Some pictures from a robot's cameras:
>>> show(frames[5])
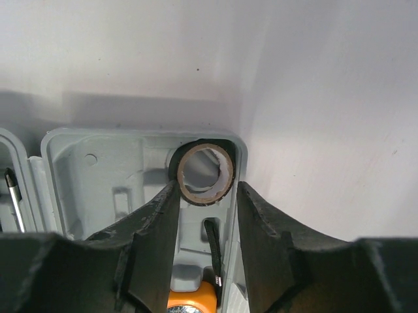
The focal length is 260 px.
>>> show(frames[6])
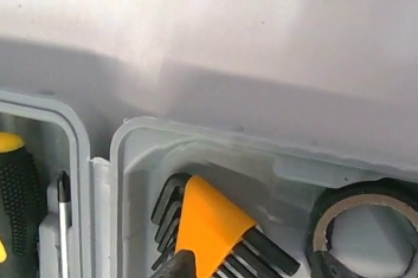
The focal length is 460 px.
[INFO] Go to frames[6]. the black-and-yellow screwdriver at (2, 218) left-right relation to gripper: Left
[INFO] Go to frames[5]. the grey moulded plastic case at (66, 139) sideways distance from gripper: 8.6 centimetres to the left
